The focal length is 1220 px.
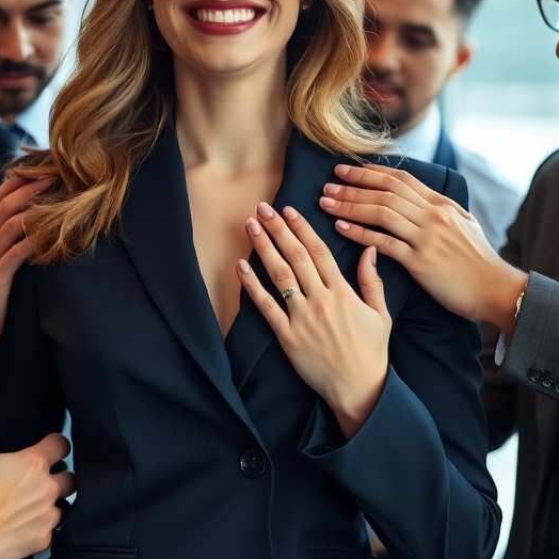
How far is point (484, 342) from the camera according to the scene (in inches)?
91.4

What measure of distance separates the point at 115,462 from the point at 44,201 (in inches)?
16.4

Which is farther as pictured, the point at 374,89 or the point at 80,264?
the point at 374,89

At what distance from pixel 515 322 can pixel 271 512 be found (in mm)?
450

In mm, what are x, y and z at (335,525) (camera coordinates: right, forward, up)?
(73, 1623, -322)

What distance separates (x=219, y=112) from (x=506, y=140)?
3629 mm

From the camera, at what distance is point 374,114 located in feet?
6.58

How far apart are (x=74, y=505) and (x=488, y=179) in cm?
177

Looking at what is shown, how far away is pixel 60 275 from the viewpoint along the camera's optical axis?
1652mm

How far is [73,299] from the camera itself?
1630mm

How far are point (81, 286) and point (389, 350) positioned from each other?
432 millimetres

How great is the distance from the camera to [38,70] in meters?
2.42

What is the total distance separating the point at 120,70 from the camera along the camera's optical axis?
5.99ft

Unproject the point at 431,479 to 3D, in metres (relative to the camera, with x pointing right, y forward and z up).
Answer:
(0.19, 1.54, -0.25)

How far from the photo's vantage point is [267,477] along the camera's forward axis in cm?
155

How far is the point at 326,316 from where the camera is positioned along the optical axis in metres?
1.55

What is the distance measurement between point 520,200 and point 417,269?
1876mm

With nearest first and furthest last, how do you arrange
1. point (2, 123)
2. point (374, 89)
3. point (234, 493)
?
1. point (234, 493)
2. point (2, 123)
3. point (374, 89)

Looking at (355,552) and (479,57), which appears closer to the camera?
(355,552)

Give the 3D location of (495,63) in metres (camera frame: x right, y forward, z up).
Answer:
(0.92, 5.27, 0.93)

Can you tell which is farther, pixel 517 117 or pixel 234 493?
pixel 517 117

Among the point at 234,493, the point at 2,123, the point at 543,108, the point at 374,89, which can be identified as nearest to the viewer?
the point at 234,493

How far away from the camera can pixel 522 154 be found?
5.17 meters
